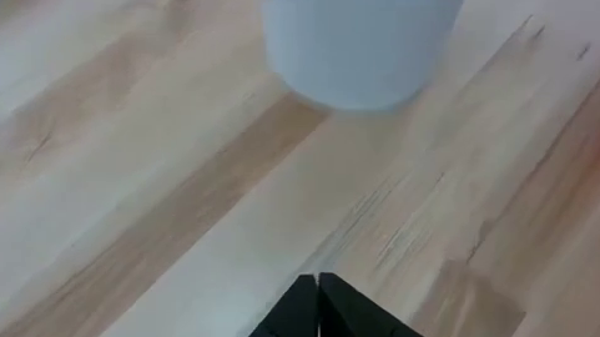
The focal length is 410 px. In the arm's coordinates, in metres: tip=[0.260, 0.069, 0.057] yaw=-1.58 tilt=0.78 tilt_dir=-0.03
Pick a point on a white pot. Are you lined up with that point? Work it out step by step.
White pot: pixel (354, 41)
Going straight down, the gripper lands at: (302, 334)
Error right in the picture ~ 0.023 m
Error up in the picture ~ 0.114 m
Picture right, in the arm's axes = (cos(yaw), sin(yaw)) = (cos(-1.58), sin(-1.58)) = (-0.009, -1.000)
Picture up, in the arm's axes = (-sin(yaw), cos(yaw)) = (1.000, -0.009)
Move = error right * picture right + error up * picture up = 0.023 * (-0.009, -1.000) + 0.114 * (1.000, -0.009) = (0.114, -0.024) m
Target = tip + move = (0.260, 0.069) + (0.114, -0.024) = (0.374, 0.045) m
Length of the move = sqrt(0.114**2 + (-0.024)**2) = 0.116 m
Lined up (within 0.02 m)? 0.116 >= 0.02, so no
